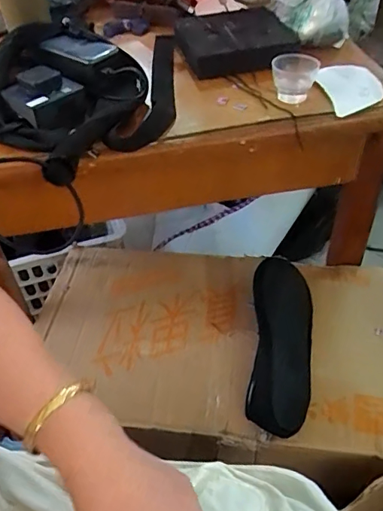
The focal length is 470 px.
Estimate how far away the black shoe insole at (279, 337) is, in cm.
63.8
